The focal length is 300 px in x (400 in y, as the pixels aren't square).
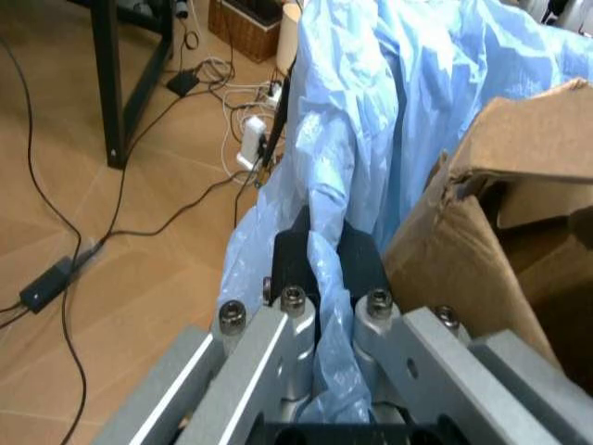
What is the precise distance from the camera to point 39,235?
0.900 metres

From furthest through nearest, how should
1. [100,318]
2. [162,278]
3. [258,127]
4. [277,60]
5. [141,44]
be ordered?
1. [277,60]
2. [141,44]
3. [258,127]
4. [162,278]
5. [100,318]

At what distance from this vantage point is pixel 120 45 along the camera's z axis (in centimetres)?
152.6

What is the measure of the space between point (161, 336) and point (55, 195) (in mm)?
534

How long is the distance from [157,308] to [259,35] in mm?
1400

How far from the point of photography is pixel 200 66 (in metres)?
1.656

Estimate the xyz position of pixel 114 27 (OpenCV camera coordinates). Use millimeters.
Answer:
(-538, -439, 879)

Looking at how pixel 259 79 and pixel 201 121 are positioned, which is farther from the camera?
pixel 259 79

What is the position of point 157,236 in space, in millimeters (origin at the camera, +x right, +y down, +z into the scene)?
(-474, 30, 1021)

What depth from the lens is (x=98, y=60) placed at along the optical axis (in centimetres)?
89.1

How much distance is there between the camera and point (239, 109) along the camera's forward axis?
1559mm

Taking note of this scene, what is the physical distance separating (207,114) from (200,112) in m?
0.031

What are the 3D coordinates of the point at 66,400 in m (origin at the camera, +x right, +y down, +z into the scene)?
(-0.553, 0.317, 0.714)

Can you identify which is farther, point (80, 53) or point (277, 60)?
point (277, 60)

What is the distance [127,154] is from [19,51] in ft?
2.133

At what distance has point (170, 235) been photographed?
1039mm

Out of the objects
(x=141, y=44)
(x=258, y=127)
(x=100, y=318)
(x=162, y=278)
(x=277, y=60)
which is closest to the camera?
(x=100, y=318)

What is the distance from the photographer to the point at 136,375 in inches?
30.74

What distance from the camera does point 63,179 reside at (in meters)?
1.023

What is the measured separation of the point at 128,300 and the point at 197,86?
38.45 inches

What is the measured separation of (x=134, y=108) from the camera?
1218 millimetres

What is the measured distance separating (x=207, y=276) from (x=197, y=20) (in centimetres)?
148.5

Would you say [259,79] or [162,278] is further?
[259,79]
